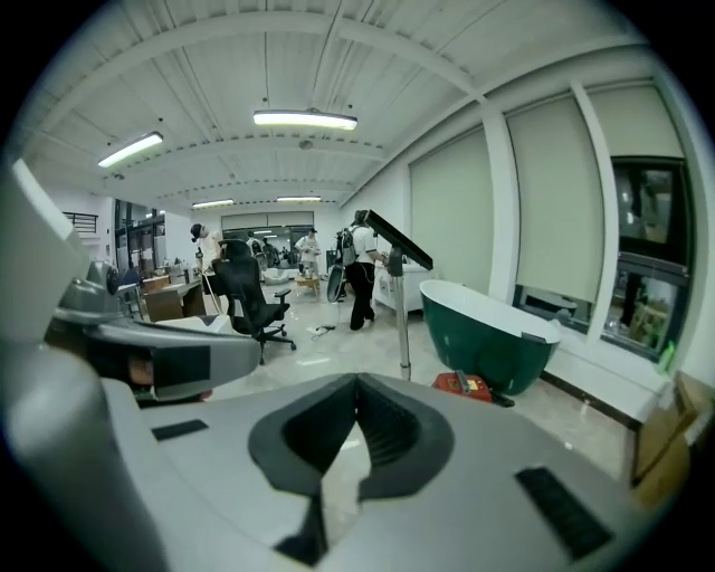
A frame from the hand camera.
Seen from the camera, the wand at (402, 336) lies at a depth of 0.54 meters.
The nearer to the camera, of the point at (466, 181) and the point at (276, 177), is the point at (466, 181).
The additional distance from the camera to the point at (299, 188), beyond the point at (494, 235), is 2.54 meters.
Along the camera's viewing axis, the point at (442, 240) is 2.21 meters out.
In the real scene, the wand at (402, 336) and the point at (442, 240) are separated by 2.14 meters, point to point.
